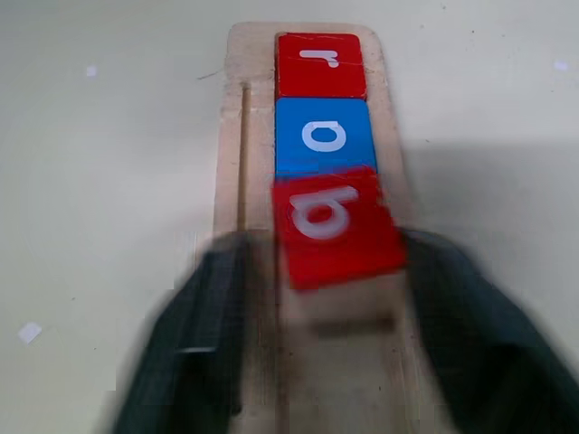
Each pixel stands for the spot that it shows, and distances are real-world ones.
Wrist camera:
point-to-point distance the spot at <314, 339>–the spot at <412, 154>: 7.3 cm
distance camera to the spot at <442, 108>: 13.4 cm
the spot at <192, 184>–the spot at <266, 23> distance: 7.8 cm
